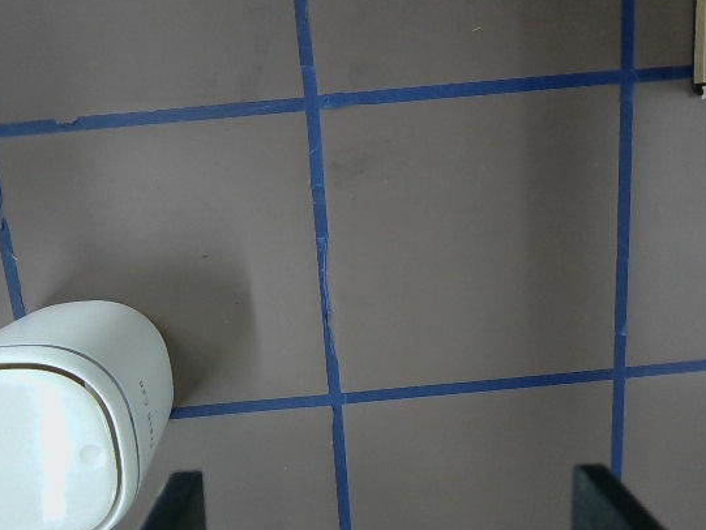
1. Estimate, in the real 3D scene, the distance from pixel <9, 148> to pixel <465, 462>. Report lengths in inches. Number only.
17.3
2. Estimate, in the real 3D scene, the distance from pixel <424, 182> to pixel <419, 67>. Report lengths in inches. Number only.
3.3
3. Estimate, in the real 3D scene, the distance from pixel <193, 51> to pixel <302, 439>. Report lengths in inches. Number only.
12.5
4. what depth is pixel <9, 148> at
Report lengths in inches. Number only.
17.3
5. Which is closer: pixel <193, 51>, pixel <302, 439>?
pixel <193, 51>
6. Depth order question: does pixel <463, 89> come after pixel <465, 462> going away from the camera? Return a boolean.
False
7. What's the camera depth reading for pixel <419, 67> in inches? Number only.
17.4
